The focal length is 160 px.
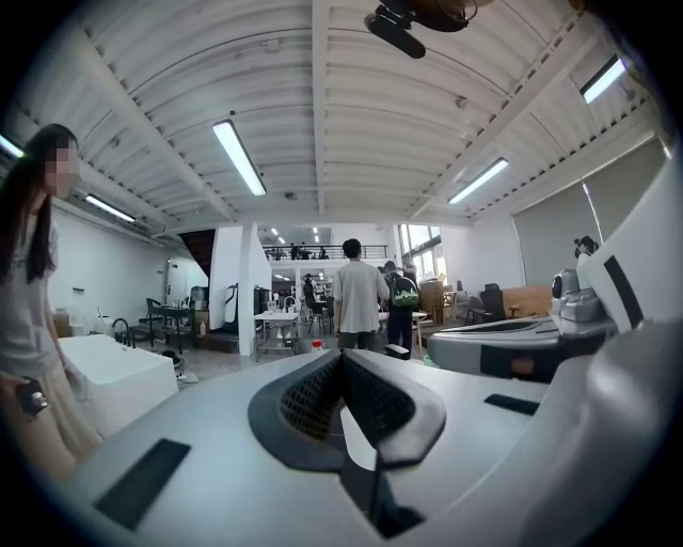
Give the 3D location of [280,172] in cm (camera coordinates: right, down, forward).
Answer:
(-92.8, -153.8, 220.6)

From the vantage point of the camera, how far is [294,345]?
293.3 cm

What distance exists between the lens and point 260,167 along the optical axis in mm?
2030

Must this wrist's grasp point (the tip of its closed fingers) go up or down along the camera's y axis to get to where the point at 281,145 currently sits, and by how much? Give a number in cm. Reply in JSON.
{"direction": "up", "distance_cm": 167.3}

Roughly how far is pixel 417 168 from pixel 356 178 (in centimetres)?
100.8

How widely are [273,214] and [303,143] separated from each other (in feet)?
6.055

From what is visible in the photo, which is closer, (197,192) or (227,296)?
(197,192)

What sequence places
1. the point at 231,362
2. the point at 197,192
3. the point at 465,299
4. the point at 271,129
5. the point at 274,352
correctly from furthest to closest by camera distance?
the point at 465,299 → the point at 274,352 → the point at 231,362 → the point at 197,192 → the point at 271,129

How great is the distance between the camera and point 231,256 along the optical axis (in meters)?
3.657

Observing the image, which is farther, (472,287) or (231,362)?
(472,287)

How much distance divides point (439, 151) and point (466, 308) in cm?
390.2

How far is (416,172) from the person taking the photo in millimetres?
2264

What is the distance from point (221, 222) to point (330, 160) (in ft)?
8.982

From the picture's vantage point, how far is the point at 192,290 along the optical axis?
3776mm

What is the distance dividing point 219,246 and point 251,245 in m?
1.021

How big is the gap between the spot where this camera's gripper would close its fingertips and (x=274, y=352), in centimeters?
374.9

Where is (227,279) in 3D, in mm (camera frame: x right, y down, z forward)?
(-2791, 209, 3559)

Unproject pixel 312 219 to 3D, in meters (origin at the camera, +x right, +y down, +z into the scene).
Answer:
(-0.590, -1.105, 3.340)

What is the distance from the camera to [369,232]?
583.4 centimetres

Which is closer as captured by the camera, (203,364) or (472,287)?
(203,364)

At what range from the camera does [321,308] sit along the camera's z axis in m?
3.618

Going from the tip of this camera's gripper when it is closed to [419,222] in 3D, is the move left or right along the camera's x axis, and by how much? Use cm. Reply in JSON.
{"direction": "right", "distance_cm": 194.0}

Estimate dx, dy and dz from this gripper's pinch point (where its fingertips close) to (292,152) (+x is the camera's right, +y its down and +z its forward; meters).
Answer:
(-0.637, -1.656, 1.732)

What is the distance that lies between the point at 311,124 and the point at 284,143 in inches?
17.55

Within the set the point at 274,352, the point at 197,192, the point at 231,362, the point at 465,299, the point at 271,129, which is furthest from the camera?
the point at 465,299

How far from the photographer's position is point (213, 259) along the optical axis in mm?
3208

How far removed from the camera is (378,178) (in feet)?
8.126
